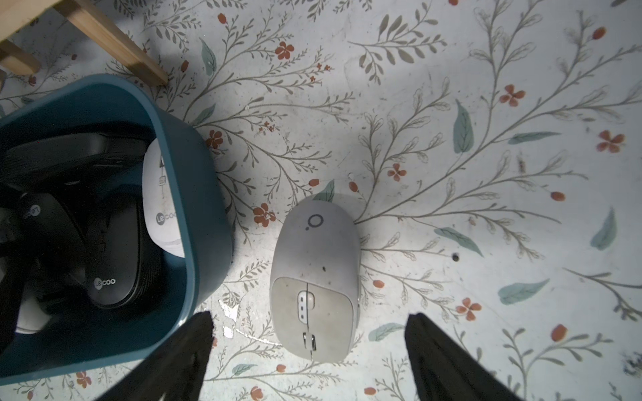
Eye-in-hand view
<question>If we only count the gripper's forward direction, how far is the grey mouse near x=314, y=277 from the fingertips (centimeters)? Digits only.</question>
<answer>4.3</answer>
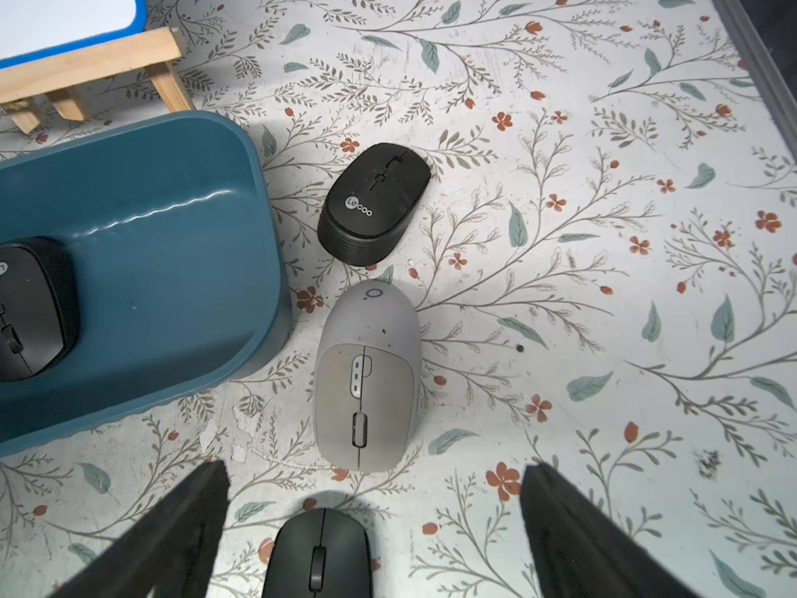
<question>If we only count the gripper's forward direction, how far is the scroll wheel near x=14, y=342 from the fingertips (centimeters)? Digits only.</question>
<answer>11.7</answer>
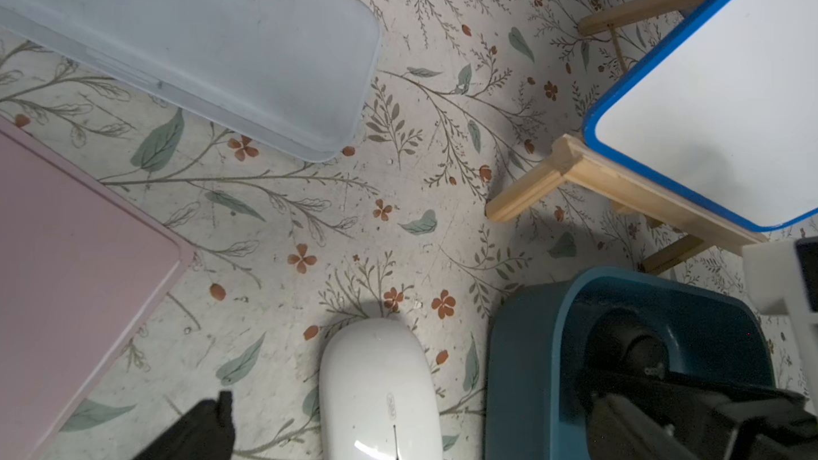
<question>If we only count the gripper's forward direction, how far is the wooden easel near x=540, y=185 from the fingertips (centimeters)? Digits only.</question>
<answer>15.4</answer>
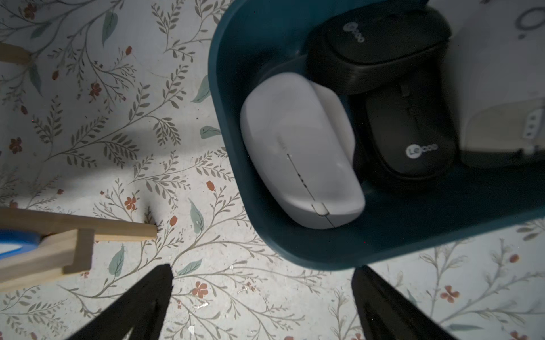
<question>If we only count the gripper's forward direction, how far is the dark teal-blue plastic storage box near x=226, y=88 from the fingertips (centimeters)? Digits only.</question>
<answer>7.3</answer>
